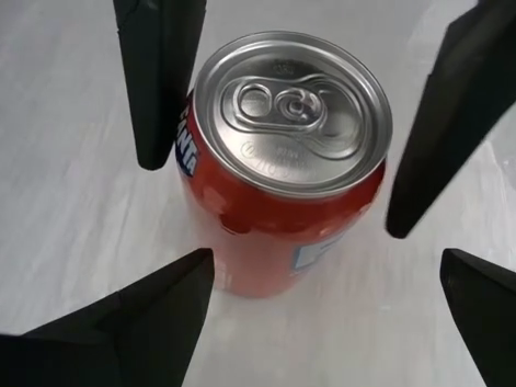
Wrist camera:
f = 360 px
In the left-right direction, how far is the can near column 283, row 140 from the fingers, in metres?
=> It's 0.012 metres left.
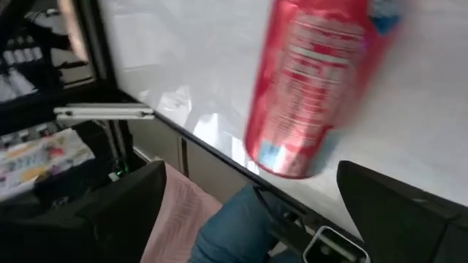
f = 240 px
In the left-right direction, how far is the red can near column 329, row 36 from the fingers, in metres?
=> It's 0.030 metres right.
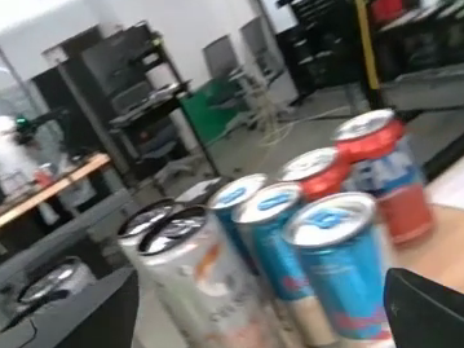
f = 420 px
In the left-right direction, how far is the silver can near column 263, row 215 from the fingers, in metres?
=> It's 0.019 metres right.
